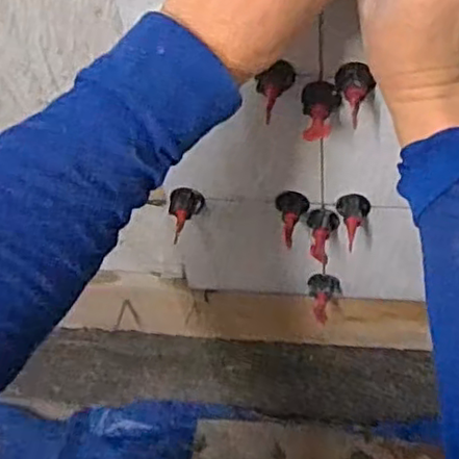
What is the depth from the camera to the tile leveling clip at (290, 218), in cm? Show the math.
Edge pixels: (278, 194), (291, 247)
Actual size across the line of sight ≈ 5.0 cm
Size in pixels = √((291 - 278)² + (247 - 194)²) = 55 px
Focal length ≈ 680 px
Distance from the camera = focal length × actual size / size in pixels = 680 × 5.0 / 55 = 61.8 cm
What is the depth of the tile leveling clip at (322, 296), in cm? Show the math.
Edge pixels: (315, 273), (324, 323)
Actual size across the line of sight ≈ 5.3 cm
Size in pixels = √((324 - 315)² + (323 - 273)²) = 51 px
Distance from the camera = focal length × actual size / size in pixels = 680 × 5.3 / 51 = 70.7 cm
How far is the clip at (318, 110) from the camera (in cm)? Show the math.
Edge pixels: (319, 79), (322, 139)
Actual size across the line of sight ≈ 4.7 cm
Size in pixels = √((322 - 319)² + (139 - 79)²) = 60 px
Distance from the camera = focal length × actual size / size in pixels = 680 × 4.7 / 60 = 53.3 cm
